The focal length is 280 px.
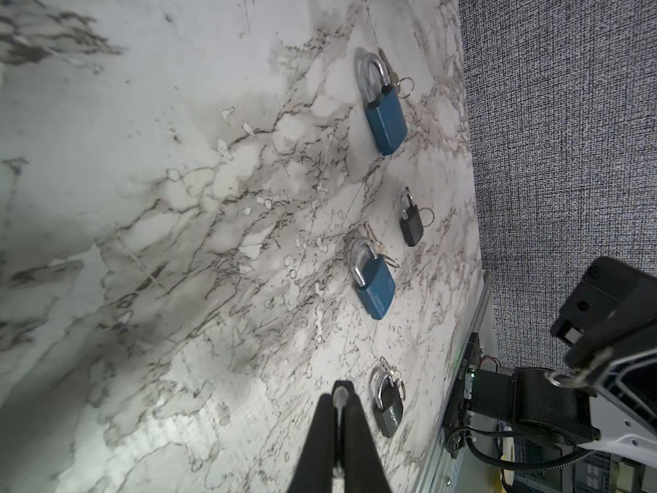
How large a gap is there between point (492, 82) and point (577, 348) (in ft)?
1.853

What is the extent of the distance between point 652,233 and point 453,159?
392 mm

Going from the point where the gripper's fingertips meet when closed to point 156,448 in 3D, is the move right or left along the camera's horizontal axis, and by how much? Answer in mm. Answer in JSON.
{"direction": "left", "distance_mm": 69}

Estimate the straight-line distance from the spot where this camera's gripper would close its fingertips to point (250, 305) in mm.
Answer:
68

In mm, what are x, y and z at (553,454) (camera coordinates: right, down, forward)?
(298, 258, 349)

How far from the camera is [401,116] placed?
0.247 m

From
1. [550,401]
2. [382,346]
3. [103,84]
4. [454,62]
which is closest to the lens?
[103,84]

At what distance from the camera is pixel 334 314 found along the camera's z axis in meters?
0.192

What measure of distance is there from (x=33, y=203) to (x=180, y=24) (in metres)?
0.086

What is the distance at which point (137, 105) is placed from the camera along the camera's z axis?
10.6 centimetres

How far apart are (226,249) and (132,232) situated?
0.038 m

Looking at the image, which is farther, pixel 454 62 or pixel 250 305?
pixel 454 62

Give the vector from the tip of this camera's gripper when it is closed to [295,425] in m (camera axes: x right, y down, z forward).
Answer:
(-0.022, 0.046, 0.069)

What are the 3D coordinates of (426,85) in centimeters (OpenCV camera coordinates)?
(12.2, -18.6, 34.2)

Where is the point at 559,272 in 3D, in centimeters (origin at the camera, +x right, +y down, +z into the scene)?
(49.1, 5.1, 57.0)

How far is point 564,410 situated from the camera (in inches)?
13.12

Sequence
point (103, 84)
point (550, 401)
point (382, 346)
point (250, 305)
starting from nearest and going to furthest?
point (103, 84) < point (250, 305) < point (382, 346) < point (550, 401)

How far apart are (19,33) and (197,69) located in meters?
0.053

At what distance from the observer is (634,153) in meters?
0.449

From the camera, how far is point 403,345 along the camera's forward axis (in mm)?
277

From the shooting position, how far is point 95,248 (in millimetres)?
95

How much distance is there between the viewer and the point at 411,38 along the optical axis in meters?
0.307

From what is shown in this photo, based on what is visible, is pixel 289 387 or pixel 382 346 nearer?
pixel 289 387

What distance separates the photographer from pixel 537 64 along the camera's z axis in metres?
0.482

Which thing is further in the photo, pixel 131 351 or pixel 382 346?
pixel 382 346

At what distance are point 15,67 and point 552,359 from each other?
894 mm

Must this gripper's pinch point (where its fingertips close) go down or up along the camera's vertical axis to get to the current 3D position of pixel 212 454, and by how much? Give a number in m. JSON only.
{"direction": "down", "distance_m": 0.034}
